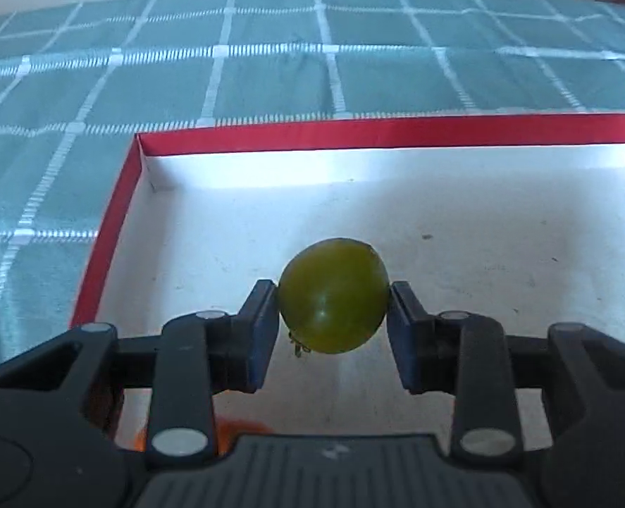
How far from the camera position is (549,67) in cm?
39.0

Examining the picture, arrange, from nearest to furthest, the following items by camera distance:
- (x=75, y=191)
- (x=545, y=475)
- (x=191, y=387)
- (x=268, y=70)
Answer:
(x=545, y=475) → (x=191, y=387) → (x=75, y=191) → (x=268, y=70)

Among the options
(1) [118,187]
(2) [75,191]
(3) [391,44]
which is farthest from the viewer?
(3) [391,44]

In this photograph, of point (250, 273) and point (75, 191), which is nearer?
point (250, 273)

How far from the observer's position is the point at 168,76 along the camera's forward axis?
373 millimetres

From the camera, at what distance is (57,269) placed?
0.23 metres

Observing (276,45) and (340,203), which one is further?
(276,45)

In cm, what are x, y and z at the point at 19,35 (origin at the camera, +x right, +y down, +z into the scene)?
(-31.0, -21.2, 45.0)

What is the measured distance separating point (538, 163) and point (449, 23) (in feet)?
0.80

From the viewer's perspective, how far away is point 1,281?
0.737 ft

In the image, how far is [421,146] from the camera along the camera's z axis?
267 millimetres

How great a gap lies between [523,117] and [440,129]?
0.05 m

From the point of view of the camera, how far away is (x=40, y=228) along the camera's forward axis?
0.25 metres

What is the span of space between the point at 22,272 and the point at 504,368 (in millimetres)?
227

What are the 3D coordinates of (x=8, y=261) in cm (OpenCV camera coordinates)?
(-15.3, 1.0, 23.4)

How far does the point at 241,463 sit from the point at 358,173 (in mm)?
222

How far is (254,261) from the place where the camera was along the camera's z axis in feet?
0.78

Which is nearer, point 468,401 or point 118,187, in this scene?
point 468,401

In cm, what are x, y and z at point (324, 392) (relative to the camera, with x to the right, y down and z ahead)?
(0.4, 5.2, 19.1)

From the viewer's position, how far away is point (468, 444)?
2.59 inches

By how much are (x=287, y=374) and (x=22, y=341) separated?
11.5 cm

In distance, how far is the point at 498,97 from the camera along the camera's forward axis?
13.85 inches

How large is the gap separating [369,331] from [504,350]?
2.28 inches
